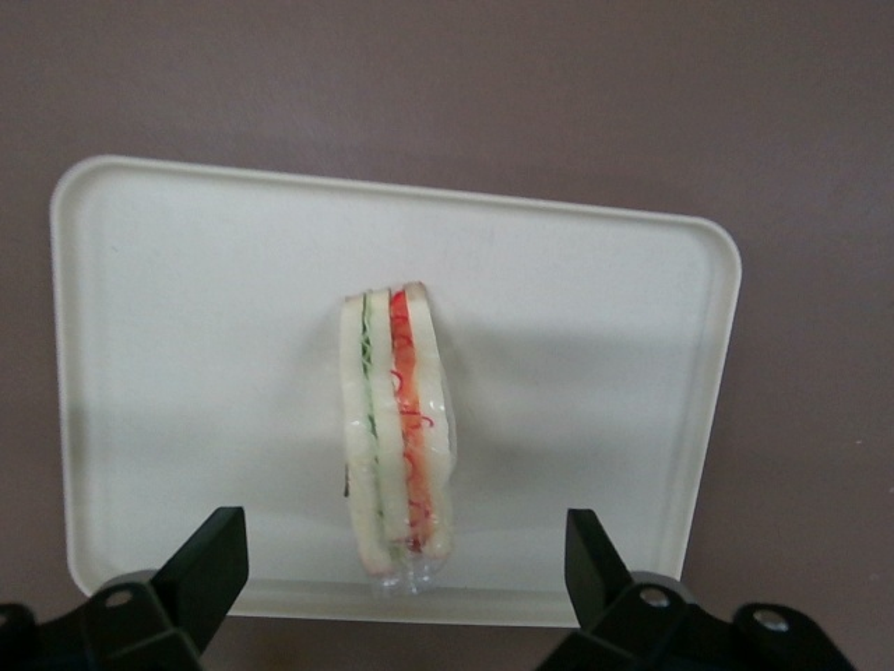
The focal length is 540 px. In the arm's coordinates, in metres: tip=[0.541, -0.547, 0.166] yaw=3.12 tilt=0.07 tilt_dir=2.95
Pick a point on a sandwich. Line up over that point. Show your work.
Sandwich: at (398, 435)
Where the gripper would land: (410, 414)
Error right in the image ≈ -0.006 m
Error up in the image ≈ -0.009 m
Image right, in the arm's axes = (cos(yaw), sin(yaw)) = (cos(3.12), sin(3.12)) = (-1.000, 0.022)
Image up, in the arm's axes = (-sin(yaw), cos(yaw)) = (-0.022, -1.000)
Move = error right × image right + error up × image up = -0.006 × (-1.000, 0.022) + (-0.009) × (-0.022, -1.000) = (0.006, 0.009) m
Goal = tip + move = (0.541, -0.547) + (0.006, 0.009) = (0.547, -0.538) m
Length of the move = √(0.006² + 0.009²) = 0.011 m
Lined up to begin with (within 0.02 m)? 0.011 < 0.02, so yes
